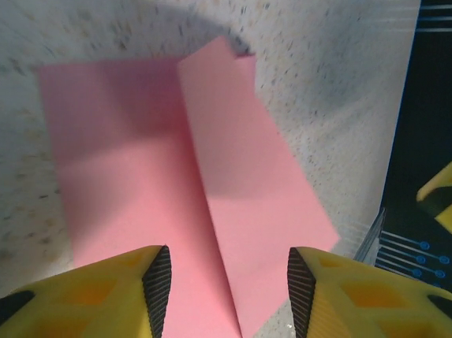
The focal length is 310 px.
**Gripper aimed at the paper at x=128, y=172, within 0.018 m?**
no

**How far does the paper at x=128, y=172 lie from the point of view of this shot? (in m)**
Depth: 0.105 m.

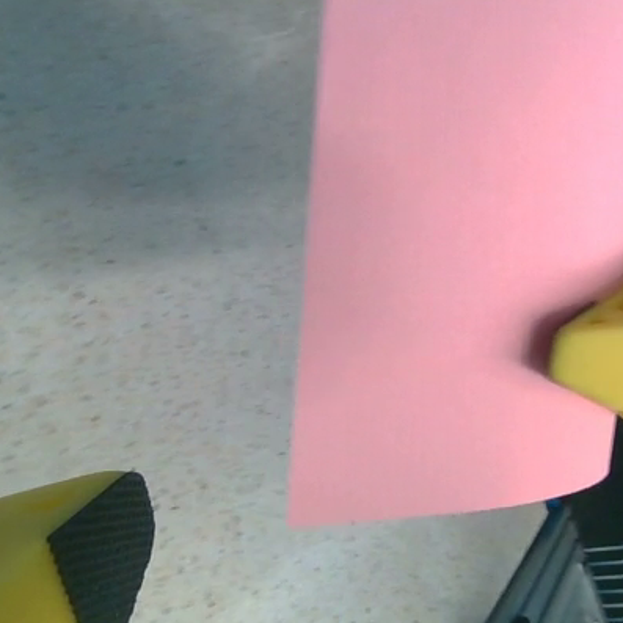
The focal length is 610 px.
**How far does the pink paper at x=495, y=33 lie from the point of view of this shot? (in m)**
Depth: 0.148 m.

